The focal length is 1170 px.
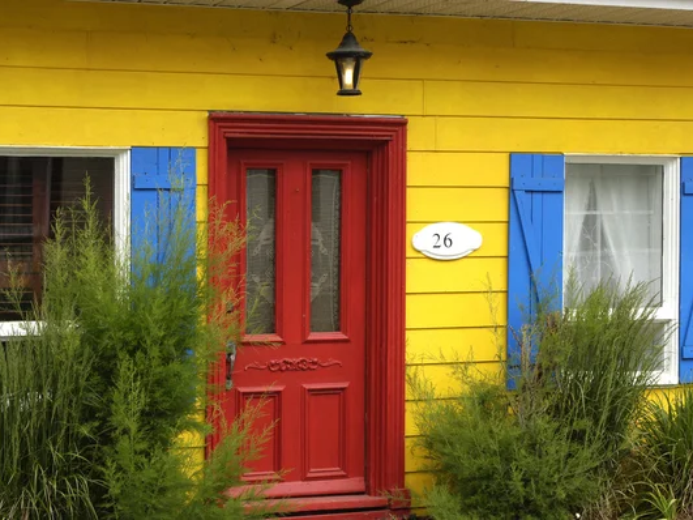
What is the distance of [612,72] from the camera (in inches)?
279

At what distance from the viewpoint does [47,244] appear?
588cm

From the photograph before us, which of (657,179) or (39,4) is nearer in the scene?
(39,4)

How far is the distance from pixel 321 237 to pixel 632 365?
1.89m

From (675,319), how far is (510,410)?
1.31 m

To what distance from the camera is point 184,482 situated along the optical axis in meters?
5.48

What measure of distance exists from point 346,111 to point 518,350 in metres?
1.71

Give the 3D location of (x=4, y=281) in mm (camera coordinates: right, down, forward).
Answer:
(-1788, 113, 6116)

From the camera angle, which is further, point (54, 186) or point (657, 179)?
point (657, 179)

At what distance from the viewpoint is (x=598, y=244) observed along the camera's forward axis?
7.26m

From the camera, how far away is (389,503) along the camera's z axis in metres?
6.77

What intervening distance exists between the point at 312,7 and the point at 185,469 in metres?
2.58

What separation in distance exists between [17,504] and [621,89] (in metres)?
4.21

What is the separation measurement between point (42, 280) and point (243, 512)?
1.61 m

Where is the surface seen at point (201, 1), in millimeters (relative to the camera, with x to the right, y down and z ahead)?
(-772, -1374, 6245)

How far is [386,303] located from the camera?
6.68 m

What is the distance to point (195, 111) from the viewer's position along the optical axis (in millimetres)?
6330

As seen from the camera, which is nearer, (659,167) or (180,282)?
(180,282)

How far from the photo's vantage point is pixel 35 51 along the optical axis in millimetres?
6078

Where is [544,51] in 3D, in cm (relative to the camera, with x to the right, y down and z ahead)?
(118, -124, 697)

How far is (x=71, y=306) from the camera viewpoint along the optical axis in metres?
5.58
